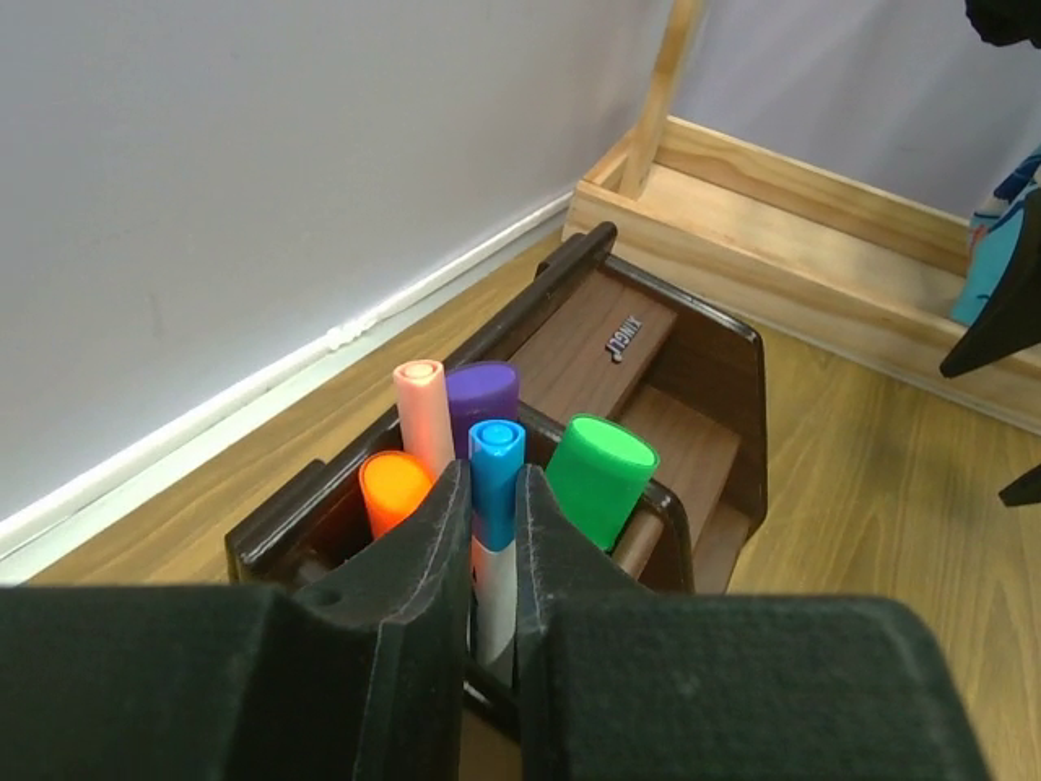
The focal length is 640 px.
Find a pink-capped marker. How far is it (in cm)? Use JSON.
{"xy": [417, 378], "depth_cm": 15.4}
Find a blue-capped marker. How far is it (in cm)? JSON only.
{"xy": [496, 440], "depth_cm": 13.9}
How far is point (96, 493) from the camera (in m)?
0.300
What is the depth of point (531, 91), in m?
0.477
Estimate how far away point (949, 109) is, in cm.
65.5
